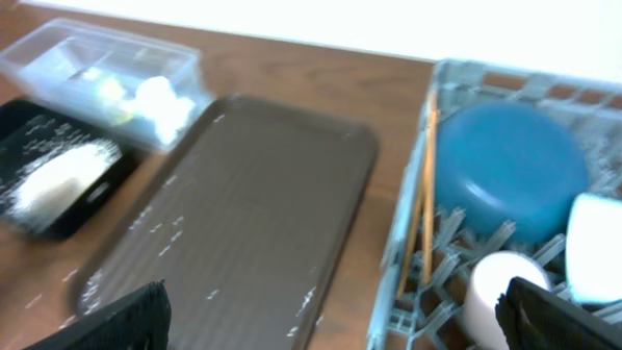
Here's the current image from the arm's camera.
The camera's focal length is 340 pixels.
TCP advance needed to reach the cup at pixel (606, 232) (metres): 0.205
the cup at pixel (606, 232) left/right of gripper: right
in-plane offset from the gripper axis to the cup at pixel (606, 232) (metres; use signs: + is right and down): [0.266, 0.104]
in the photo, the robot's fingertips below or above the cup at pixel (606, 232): below
